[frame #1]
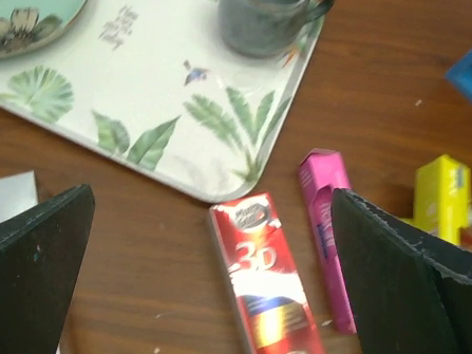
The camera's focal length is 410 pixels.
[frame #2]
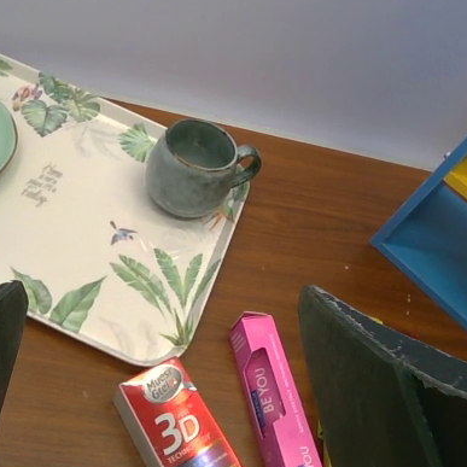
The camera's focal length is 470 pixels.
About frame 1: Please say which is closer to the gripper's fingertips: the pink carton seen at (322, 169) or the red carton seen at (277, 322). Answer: the red carton
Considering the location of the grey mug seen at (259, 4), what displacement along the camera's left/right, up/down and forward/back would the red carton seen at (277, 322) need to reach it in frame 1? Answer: 10 mm to the left, 277 mm up, 78 mm forward
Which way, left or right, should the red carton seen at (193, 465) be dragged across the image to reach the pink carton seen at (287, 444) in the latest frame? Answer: right
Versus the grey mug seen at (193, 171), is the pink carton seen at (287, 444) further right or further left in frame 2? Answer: right
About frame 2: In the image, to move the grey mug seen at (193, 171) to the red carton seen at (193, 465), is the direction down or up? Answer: down
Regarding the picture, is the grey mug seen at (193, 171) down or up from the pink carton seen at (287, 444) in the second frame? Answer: up
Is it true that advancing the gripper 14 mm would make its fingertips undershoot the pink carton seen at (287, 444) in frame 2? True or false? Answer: true
